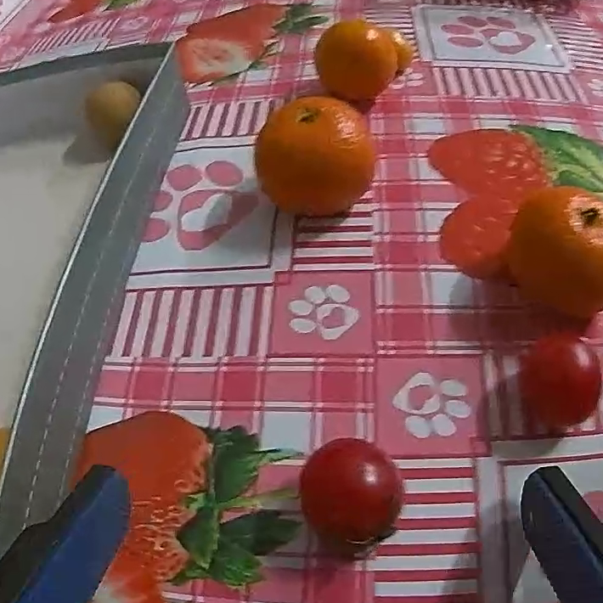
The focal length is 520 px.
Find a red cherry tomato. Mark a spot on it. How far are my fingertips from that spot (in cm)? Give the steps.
Where the fingertips would meet: at (323, 462), depth ~ 13.1 cm
Red cherry tomato: at (351, 490), depth ~ 10.6 cm
Ahead = object depth - fingertip depth = 10.6 - 13.1 = -2.5 cm
Right of the fingertips ~ 0.6 cm
Down from the fingertips ~ 0.0 cm
Straight-line distance = sqrt(ahead**2 + right**2 + down**2) = sqrt((-2.5)**2 + 0.6**2 + 0.0**2) = 2.6 cm
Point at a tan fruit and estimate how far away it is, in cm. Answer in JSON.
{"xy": [113, 104], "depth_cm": 18.2}
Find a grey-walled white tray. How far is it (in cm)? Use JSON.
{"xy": [99, 272], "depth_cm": 13.7}
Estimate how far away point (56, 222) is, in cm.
17.7
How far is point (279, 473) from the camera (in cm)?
12.6
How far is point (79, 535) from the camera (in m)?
0.09
